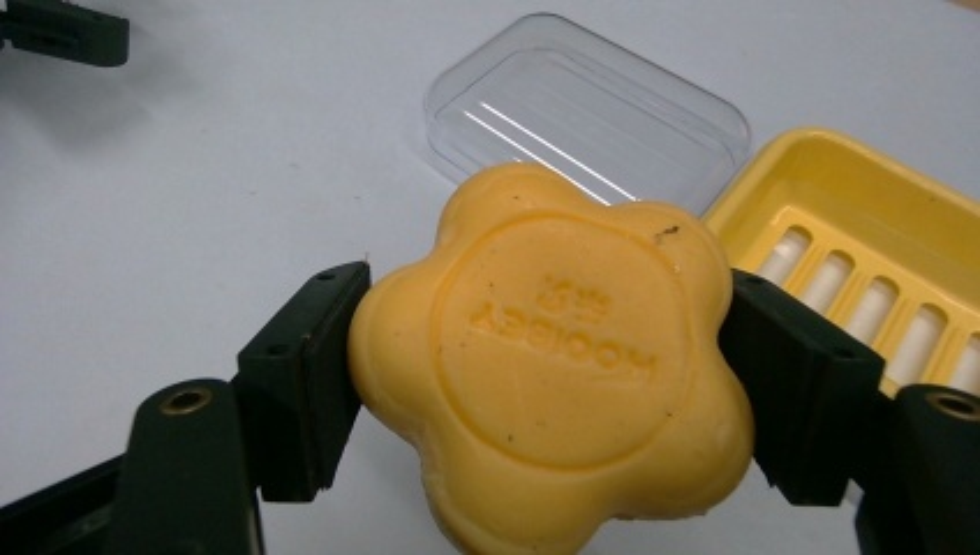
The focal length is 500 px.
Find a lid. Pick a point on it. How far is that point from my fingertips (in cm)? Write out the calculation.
Where the fingertips would meet: pixel (528, 306), depth ≈ 11.2 cm
Lid: pixel (553, 98), depth ≈ 25.0 cm
Forward = object depth − fingertip depth = 25.0 − 11.2 = 13.8 cm
Right of the fingertips ≈ 2.3 cm
Down from the fingertips ≈ -9.5 cm
Total distance = √(forward² + right² + down²) = √(13.8² + 2.3² + (-9.5)²) = 16.9 cm
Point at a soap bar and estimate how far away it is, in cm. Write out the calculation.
Location: (539, 366)
Opposite edges: (357, 385), (716, 331)
Size in pixels = √((716 − 357)² + (385 − 331)²) = 363 px
Real size ≈ 4.8 cm
Depth = focal length × real size ÷ size in pixels = 500 × 4.8 ÷ 363 = 6.6 cm
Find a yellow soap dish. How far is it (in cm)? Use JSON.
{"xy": [835, 223], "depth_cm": 19.9}
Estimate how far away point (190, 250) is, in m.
0.206
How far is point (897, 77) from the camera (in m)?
0.259
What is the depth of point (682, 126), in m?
0.241
